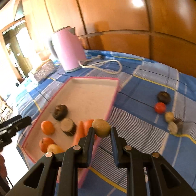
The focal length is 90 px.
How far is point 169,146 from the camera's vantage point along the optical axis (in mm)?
131

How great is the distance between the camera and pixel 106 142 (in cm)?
17.5

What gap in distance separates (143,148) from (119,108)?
117 mm

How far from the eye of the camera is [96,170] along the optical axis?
135mm

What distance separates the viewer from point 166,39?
0.250 metres

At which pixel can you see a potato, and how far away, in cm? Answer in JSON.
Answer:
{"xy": [101, 128], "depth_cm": 11.3}

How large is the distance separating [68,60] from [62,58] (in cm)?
3.9

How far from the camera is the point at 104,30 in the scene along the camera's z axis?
40.8 cm

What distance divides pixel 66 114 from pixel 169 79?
365mm

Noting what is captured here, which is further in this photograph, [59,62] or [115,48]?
[59,62]

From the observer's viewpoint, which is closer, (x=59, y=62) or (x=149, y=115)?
(x=149, y=115)

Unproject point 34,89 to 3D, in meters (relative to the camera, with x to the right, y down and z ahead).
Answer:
(-0.388, -0.059, 0.469)

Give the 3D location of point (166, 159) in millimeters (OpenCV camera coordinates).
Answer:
(135, 118, 114)

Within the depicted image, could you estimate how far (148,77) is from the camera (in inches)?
11.80

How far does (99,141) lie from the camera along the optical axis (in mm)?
168

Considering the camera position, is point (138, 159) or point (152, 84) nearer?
point (138, 159)

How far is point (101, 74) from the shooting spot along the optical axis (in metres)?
0.373

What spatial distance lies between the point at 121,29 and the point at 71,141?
495 mm
